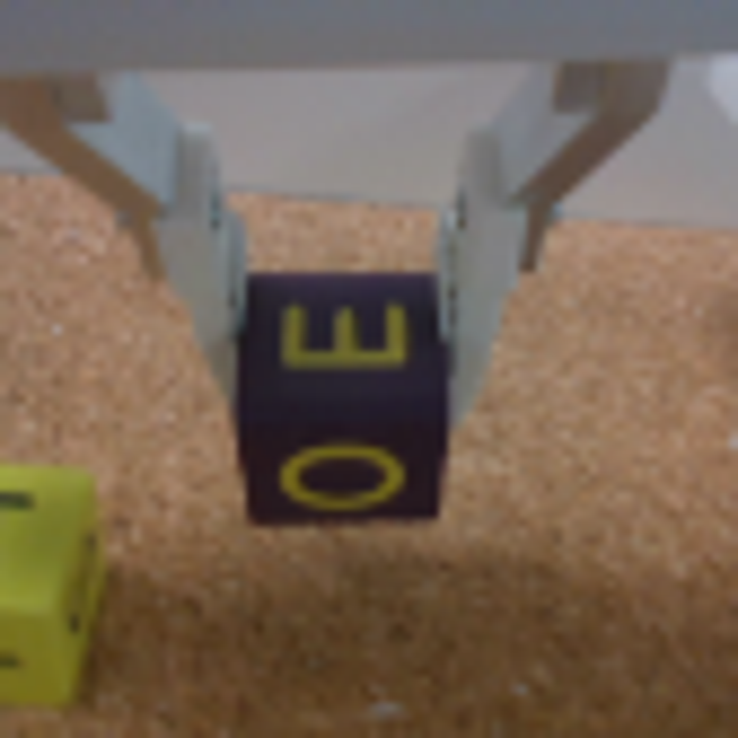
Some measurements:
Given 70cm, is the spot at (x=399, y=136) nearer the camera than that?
yes
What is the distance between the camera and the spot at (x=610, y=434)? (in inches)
Estimated at 11.0in.
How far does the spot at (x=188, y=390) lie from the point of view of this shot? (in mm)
The spot at (x=188, y=390) sits about 270mm away.
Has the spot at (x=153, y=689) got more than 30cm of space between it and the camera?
no
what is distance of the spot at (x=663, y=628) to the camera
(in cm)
Around 22.9cm.
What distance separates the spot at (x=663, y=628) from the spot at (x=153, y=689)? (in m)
Roughly 0.122m.
